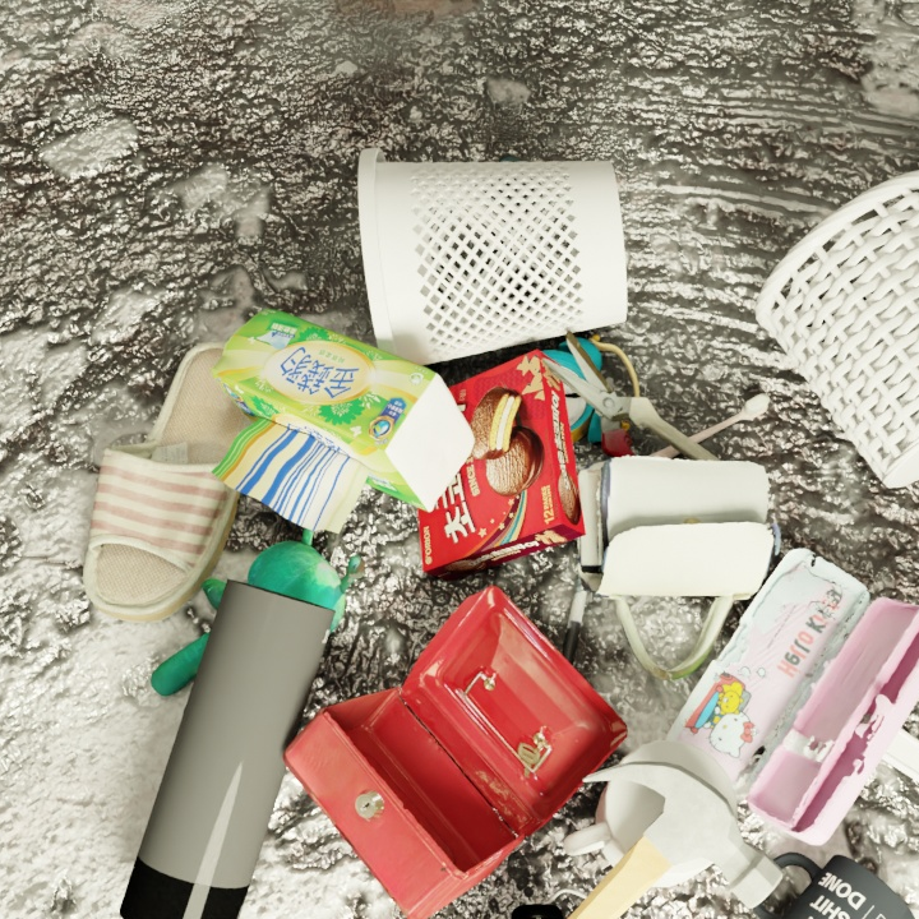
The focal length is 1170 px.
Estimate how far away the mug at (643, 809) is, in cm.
84.6
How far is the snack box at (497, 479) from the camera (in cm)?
95.6
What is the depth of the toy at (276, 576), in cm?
92.4
